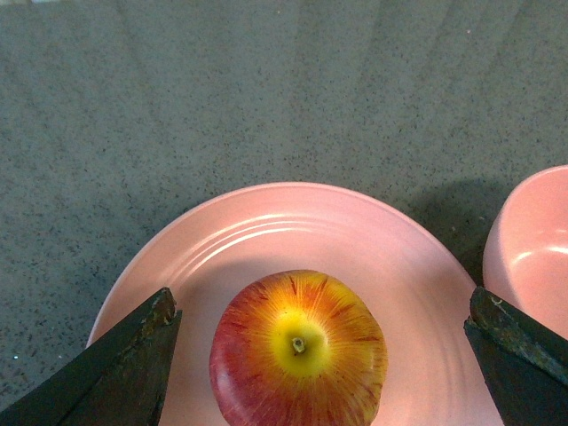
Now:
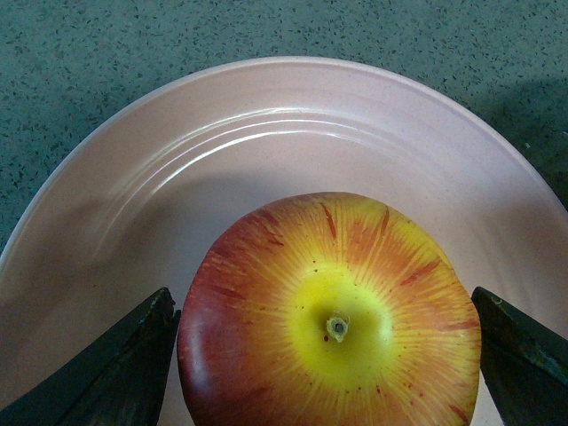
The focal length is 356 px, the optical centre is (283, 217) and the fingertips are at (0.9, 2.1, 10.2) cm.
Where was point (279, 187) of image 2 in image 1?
[271, 267]
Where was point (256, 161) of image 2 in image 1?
[257, 251]
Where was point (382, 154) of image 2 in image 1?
[345, 242]
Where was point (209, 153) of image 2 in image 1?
[225, 247]
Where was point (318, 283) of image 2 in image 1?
[288, 320]
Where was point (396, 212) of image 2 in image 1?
[333, 279]
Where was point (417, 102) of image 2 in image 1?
[363, 207]
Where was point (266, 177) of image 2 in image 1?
[264, 260]
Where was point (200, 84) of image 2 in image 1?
[219, 205]
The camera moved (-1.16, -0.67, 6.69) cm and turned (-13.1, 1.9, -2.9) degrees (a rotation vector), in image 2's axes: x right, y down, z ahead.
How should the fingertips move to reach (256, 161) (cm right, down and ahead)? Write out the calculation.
In image 1: (257, 251)
Lens distortion: small, but there's too little parallax to triangulate reliably
Depth by eye ≈ 14.6 cm
Right of the camera = (x − centre x) × depth ÷ focal length = (256 − 283) × 14.6 ÷ 356 = -1.1 cm
Down from the camera = (y − centre y) × depth ÷ focal length = (161 − 217) × 14.6 ÷ 356 = -2.3 cm
From the fingertips = (right, down, depth) − fingertips = (-1.1, -2.3, 14.6) − (0.9, 2.1, 10.2) = (-2.0, -4.4, 4.4) cm
Is that point where the fingertips would close? no
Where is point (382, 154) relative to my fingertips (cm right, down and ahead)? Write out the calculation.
In image 1: (345, 242)
Lens distortion: small
With the camera's turn undone = (345, 242) rotated by (13.1, -1.9, 2.9) degrees = (334, 163)
Disparity in x = 334 − 382 = -48 px
Pixels from centre = 334 − 283 = 51 px
Depth = (focal length × move right − pixels from centre × move ahead) ÷ disparity = (356 × (-1.16) − 51 × 6.69) ÷ (-48) = (-412.96 − 341.19) ÷ (-48) = -754.15 ÷ (-48) = 15.7 cm
Right of the camera = (x − centre x) × depth ÷ focal length = (382 − 283) × 15.7 ÷ 356 = 4.4 cm
Down from the camera = (y − centre y) × depth ÷ focal length = (154 − 217) × 15.7 ÷ 356 = -2.8 cm
From the fingertips = (right, down, depth) − fingertips = (4.4, -2.8, 15.7) − (0.9, 2.1, 10.2) = (3.5, -4.9, 5.5) cm
Is that point where the fingertips would close? no
